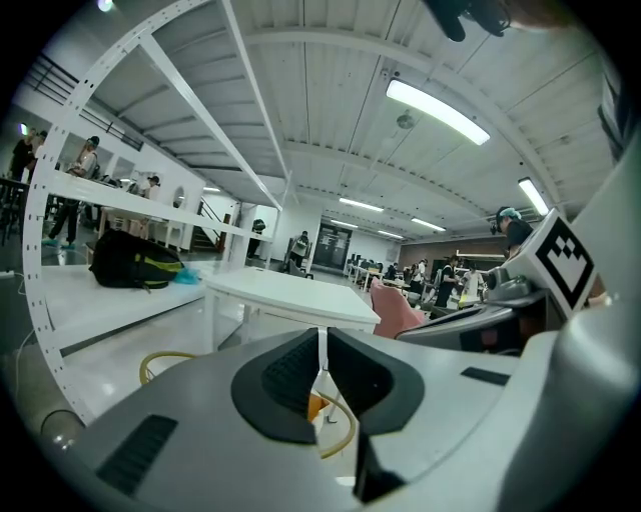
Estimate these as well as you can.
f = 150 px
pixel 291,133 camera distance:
2.29 metres
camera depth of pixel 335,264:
5.31 metres
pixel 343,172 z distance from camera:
3.29 metres
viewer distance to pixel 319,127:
2.04 metres
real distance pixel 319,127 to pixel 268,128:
1.55 metres
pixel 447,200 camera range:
2.73 metres
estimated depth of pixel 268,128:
0.98 metres
